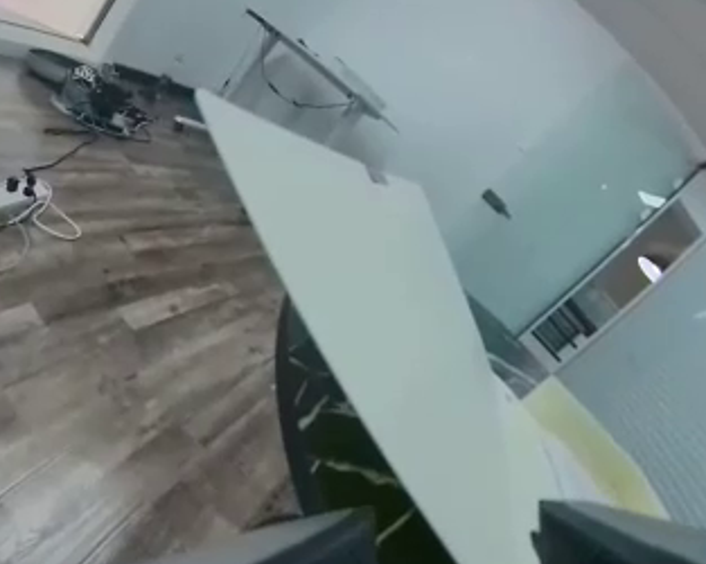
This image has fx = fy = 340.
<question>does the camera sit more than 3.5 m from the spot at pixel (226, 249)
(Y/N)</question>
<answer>N</answer>
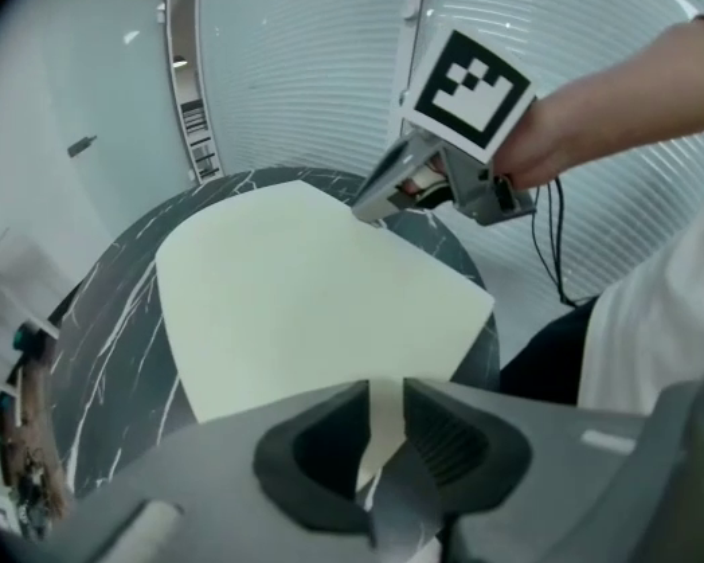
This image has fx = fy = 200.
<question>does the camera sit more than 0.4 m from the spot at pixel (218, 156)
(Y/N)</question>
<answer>Y</answer>
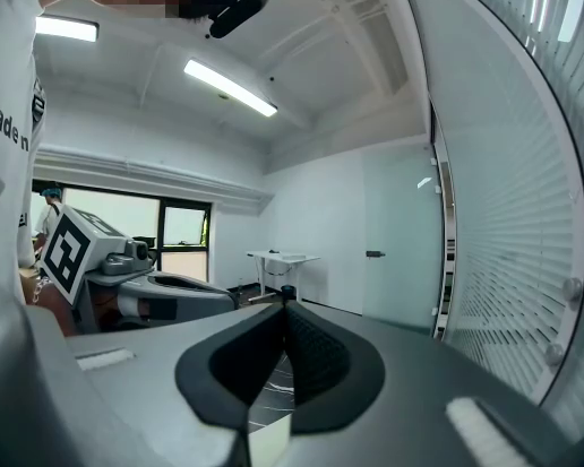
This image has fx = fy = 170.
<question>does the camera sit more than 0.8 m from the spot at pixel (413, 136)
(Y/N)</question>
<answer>Y</answer>
